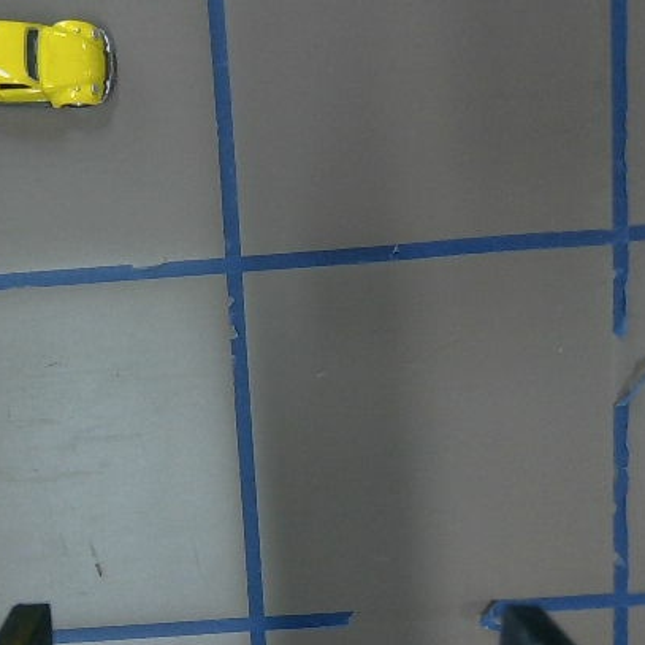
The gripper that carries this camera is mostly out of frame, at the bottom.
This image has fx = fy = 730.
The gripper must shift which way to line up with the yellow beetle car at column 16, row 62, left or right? left
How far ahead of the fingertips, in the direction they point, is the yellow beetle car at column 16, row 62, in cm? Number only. 28.3
